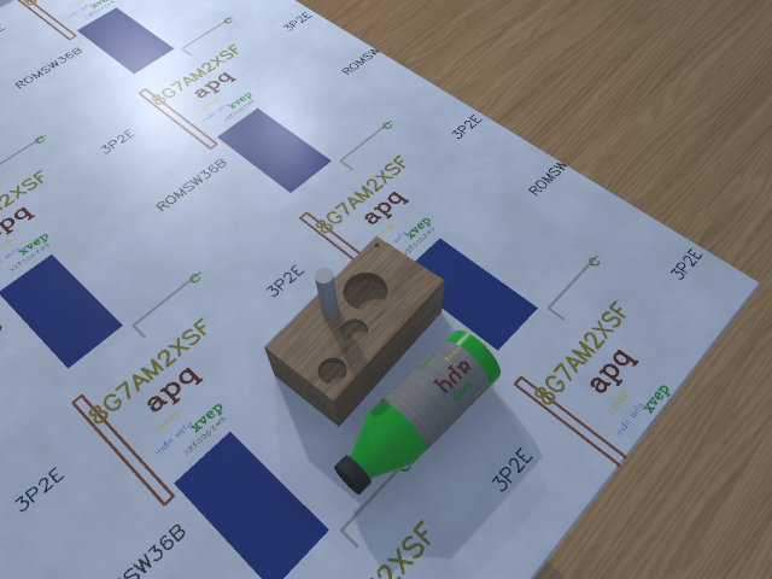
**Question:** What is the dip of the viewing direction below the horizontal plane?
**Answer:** ~58 degrees.

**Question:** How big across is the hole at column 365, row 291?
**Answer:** ~3.9 centimeters.

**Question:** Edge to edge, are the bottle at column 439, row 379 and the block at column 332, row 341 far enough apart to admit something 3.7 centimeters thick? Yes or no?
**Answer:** No.

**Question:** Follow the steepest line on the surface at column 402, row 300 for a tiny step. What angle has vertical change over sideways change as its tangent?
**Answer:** ~0 degrees.

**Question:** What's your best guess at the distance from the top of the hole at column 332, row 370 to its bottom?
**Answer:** ~1.0 centimeters.

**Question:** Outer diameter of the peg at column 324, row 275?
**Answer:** ~1.5 centimeters.

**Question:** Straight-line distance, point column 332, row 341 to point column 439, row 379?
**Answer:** ~9.6 centimeters.

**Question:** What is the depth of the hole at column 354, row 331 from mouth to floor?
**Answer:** ~0.6 centimeters.

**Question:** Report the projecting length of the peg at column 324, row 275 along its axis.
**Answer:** ~5.5 centimeters.

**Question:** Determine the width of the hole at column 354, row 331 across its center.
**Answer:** ~2.3 centimeters.

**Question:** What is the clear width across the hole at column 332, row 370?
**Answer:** ~2.4 centimeters.

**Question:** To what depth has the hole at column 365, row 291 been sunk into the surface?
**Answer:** ~1.4 centimeters.

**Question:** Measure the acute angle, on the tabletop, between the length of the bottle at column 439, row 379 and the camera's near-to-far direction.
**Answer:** ~47 degrees.

